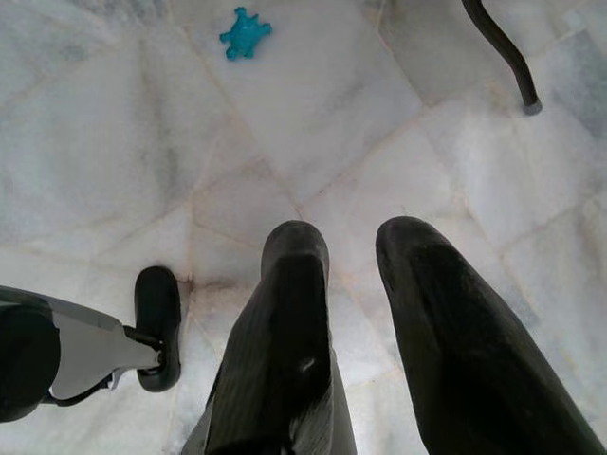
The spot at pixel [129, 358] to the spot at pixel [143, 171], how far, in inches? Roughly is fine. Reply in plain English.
The direct distance between the spot at pixel [129, 358] and the spot at pixel [143, 171] works out to 12 inches.

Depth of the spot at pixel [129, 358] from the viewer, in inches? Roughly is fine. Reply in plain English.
The spot at pixel [129, 358] is at a depth of 18 inches.

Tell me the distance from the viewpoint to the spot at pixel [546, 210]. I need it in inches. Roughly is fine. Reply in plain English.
The estimated depth of the spot at pixel [546, 210] from the camera is 26 inches.

